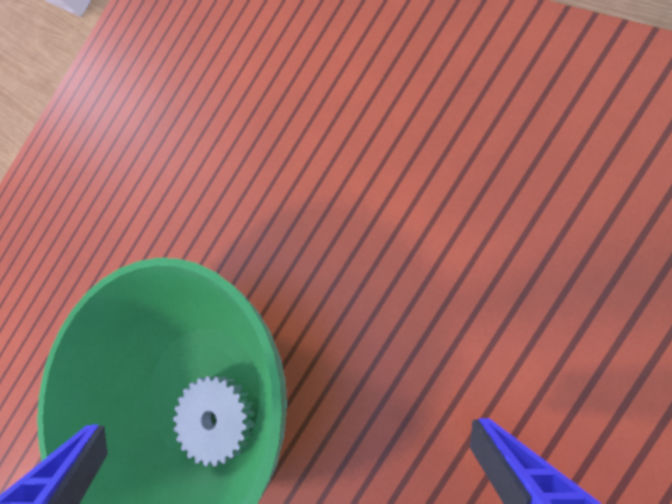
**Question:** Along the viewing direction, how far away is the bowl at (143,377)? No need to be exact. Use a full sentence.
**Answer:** The photo places the bowl at (143,377) at a depth of 19 centimetres.

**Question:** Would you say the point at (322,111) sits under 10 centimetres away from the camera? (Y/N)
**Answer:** N

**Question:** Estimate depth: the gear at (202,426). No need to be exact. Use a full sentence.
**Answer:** The distance between the camera and the gear at (202,426) comes out to 17 centimetres.

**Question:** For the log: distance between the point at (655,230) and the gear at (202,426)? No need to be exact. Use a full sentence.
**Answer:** The vector from the point at (655,230) to the gear at (202,426) has a length of 17 centimetres.

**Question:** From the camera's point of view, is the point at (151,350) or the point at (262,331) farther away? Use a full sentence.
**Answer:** For the point at (262,331) versus the point at (151,350), the deeper object is the point at (151,350).

